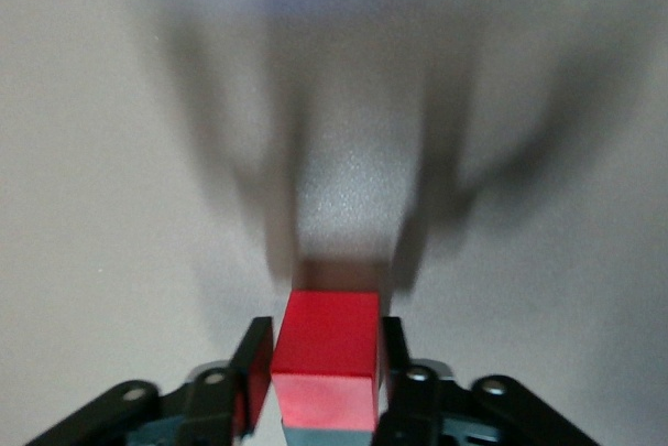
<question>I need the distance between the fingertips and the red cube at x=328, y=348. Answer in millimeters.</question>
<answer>23 mm</answer>
